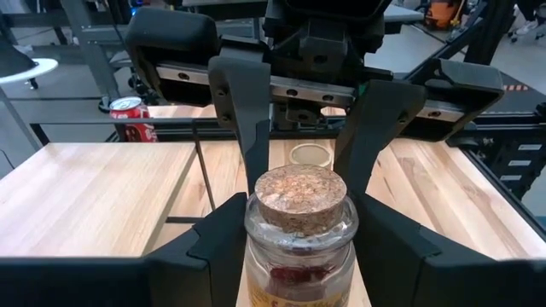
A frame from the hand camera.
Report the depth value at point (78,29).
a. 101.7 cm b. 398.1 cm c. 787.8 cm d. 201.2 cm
d

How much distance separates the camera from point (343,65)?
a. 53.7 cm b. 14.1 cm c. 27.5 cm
b

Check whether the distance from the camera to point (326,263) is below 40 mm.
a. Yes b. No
b

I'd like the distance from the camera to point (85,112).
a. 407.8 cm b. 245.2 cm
b

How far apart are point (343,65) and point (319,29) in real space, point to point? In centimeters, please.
2.2 cm

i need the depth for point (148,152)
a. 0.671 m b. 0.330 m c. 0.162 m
b

